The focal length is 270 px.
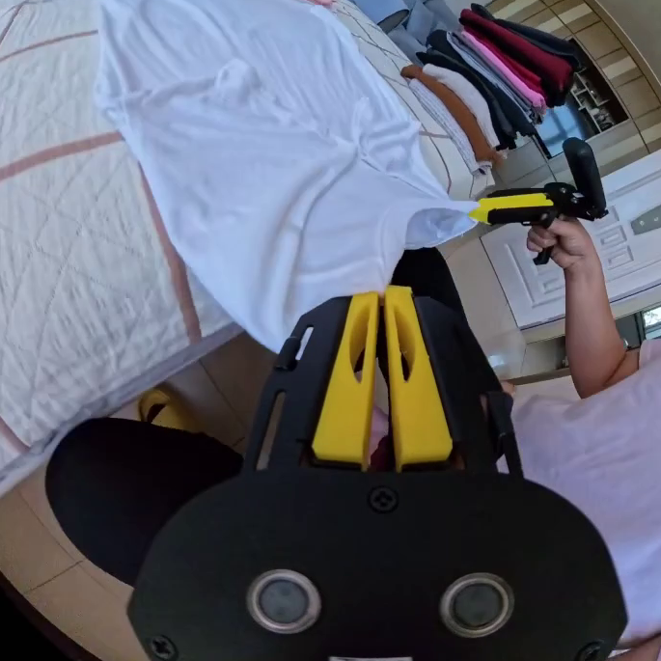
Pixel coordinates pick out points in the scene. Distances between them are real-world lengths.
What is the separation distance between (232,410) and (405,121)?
788 millimetres

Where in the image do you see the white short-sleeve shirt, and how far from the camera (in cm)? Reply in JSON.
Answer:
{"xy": [224, 128], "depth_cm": 18.6}

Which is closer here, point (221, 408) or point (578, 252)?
point (578, 252)

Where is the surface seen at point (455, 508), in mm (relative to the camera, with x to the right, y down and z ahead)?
(24, 38, 46)

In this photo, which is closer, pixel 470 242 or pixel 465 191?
pixel 465 191

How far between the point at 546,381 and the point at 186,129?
67.40 inches

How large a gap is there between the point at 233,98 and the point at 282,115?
0.057 meters

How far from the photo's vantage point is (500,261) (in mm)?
1947

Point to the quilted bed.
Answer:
(21,225)

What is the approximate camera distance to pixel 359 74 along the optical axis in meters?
0.367

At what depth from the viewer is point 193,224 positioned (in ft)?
0.575

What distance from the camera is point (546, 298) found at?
1.779 m

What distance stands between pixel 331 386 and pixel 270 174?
20.9cm

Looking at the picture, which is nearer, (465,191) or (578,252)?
(578,252)

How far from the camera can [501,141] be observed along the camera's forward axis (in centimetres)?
47.9

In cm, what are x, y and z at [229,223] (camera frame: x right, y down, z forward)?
(-8.0, -7.9, 19.1)

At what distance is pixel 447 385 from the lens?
0.074 m

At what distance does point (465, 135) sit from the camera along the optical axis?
1.694 ft

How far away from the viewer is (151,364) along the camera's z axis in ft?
0.668
